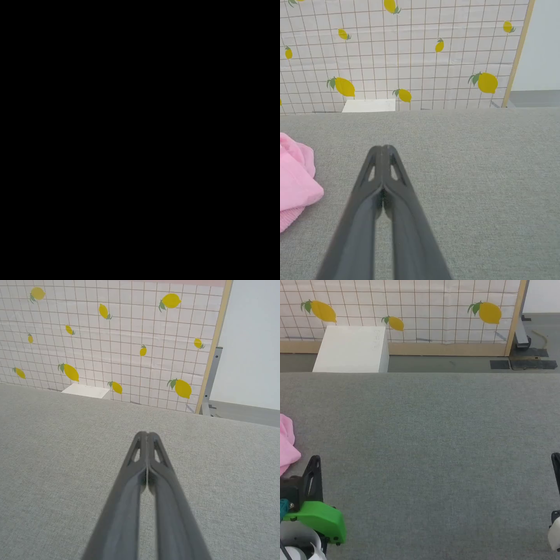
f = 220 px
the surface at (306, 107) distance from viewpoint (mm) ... 958
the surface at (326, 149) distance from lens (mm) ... 345
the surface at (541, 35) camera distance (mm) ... 1057
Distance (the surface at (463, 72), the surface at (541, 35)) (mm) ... 413
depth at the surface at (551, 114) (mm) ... 466
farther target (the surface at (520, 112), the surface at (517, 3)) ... surface at (517, 3)
